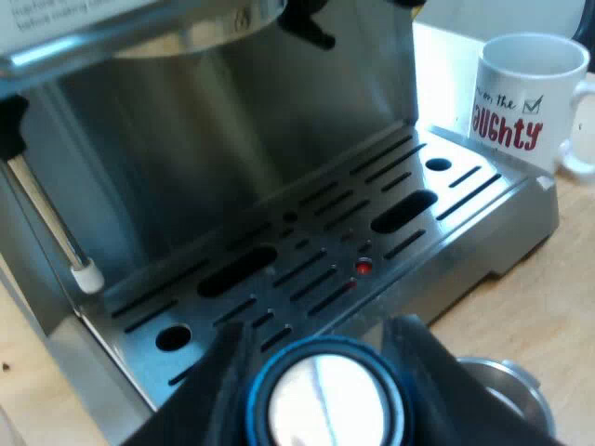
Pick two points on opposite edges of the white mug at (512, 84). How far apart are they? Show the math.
Real size ≈ 8.2 cm
Opposite edges: (477, 68), (575, 113)
Size in the image = √((575 - 477)² + (113 - 68)²) = 108 px
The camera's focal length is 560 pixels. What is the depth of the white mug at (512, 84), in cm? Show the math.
Distance = focal length × real size / size in the image = 560 × 8.2 / 108 = 42.5 cm
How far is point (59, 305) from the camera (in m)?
0.313
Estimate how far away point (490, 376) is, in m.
0.267
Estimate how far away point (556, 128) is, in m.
0.440
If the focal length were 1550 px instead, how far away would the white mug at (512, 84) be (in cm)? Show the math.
Distance = focal length × real size / size in the image = 1550 × 8.2 / 108 = 117.7 cm
